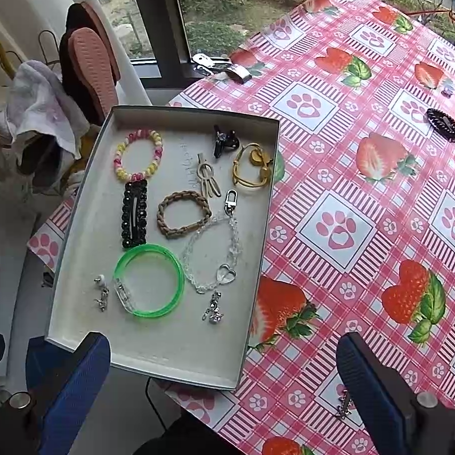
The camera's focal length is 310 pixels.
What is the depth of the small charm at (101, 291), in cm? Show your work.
True size ≈ 4.1 cm
Endpoints: (100, 274), (104, 311)
Size in the image = sqrt((104 - 100)^2 + (311 - 274)^2) = 37 px
Depth = focal length * true size / size in the image = 310 * 4.1 / 37 = 34.4 cm
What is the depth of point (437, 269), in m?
0.309
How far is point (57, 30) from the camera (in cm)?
51.7
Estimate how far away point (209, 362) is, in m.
0.306
